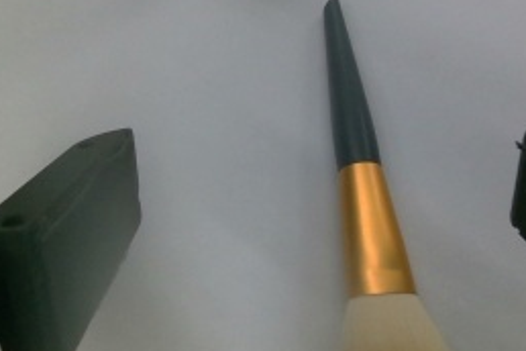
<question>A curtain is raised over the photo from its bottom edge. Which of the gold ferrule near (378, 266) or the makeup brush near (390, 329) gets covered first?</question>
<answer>the makeup brush</answer>
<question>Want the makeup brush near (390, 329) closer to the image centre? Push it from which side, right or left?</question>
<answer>right</answer>
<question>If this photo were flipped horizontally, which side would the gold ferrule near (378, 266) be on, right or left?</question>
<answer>left</answer>
